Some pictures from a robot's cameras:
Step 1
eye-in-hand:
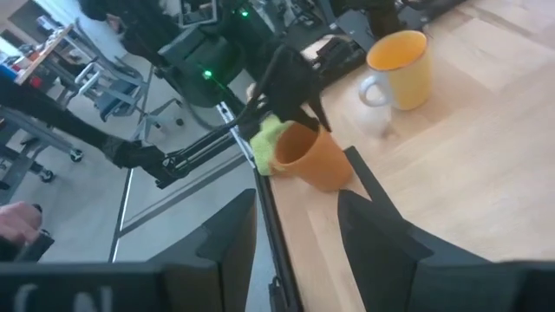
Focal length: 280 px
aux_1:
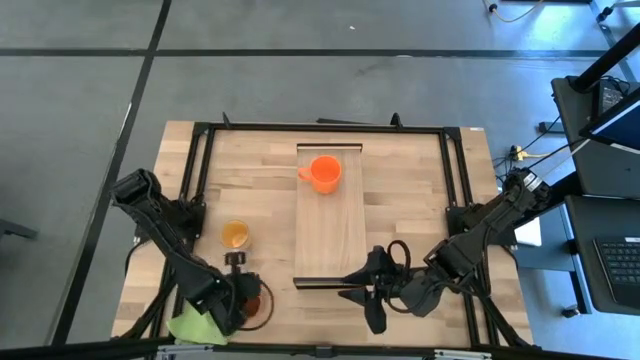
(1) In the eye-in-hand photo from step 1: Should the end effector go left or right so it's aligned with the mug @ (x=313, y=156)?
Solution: Right.
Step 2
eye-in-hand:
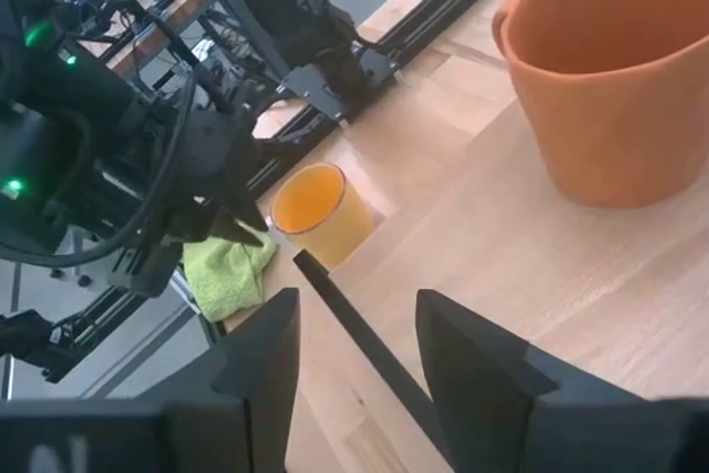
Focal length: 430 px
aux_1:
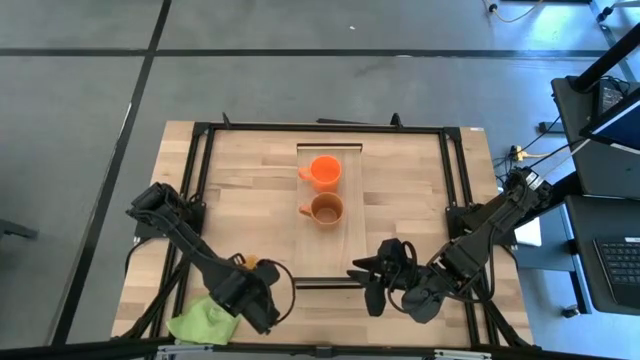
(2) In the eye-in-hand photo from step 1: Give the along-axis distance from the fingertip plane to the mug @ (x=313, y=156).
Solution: About 261 millimetres.
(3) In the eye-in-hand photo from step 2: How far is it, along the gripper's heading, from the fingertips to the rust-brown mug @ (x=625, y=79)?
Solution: About 65 millimetres.
